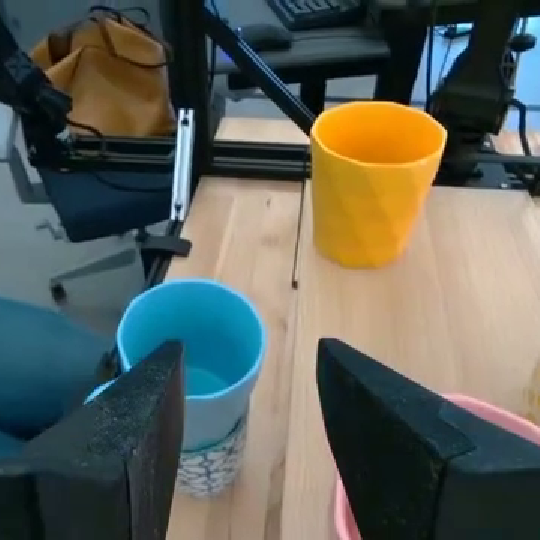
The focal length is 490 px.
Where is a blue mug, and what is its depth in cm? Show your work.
Pixel: (195, 312)
Endpoints: (152, 289), (245, 413)
Size in pixels = sqrt((245 - 152)^2 + (413 - 289)^2) = 155 px
Real size: about 9.6 cm
Distance = focal length * real size / size in pixels = 490 * 9.6 / 155 = 30.3 cm
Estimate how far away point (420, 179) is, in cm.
30.9
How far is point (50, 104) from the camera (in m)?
0.71
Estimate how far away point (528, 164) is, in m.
0.66
